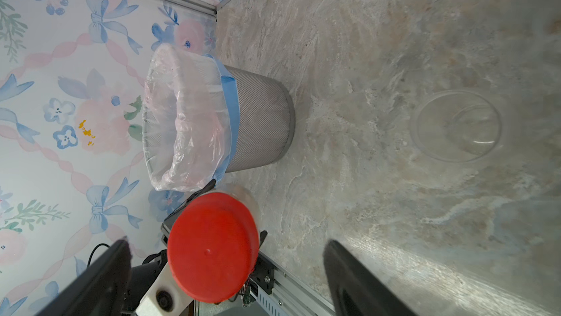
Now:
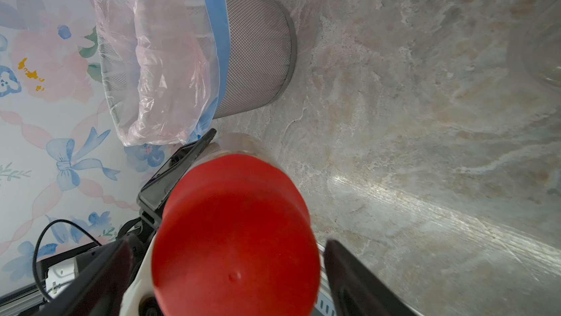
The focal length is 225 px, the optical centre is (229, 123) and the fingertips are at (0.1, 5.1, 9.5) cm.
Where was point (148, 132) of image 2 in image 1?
[176, 179]
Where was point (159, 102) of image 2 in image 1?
[187, 156]
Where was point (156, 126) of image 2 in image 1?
[183, 174]
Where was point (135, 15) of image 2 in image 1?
[176, 99]
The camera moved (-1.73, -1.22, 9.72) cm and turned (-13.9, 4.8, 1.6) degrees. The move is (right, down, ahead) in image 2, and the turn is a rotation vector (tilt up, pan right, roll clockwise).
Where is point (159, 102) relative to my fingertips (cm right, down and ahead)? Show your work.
Match in image 1: (187, 156)
Lens distortion: small
Corrected for the turn = (187, 156) rotated by (13.9, -4.8, -1.6) degrees = (168, 103)
Shift in x = 168 - 159 = 9 px, too small to triangulate
Estimated depth ≈ 25.4 cm
Right of the camera ≈ -8.0 cm
Down from the camera ≈ -2.2 cm
From the fingertips = (right, down, depth) - fingertips = (-8.0, -2.2, 25.4) - (0.1, 5.1, 9.5) = (-8.1, -7.3, 15.9) cm
Would closing now pinch that exact spot? no
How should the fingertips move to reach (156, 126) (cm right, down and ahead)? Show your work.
Match in image 1: (183, 174)
Lens distortion: small
Corrected for the turn = (183, 174) rotated by (13.9, -4.8, -1.6) degrees = (165, 121)
Shift in x = 165 - 156 = 9 px, too small to triangulate
Estimated depth ≈ 27.7 cm
Right of the camera = (x - centre x) × depth / focal length = (156 - 229) × 27.7 / 225 = -9.0 cm
Down from the camera = (y - centre y) × depth / focal length = (126 - 123) × 27.7 / 225 = 0.4 cm
From the fingertips = (right, down, depth) - fingertips = (-9.0, 0.4, 27.7) - (0.1, 5.1, 9.5) = (-9.1, -4.7, 18.2) cm
Would closing now pinch that exact spot? no
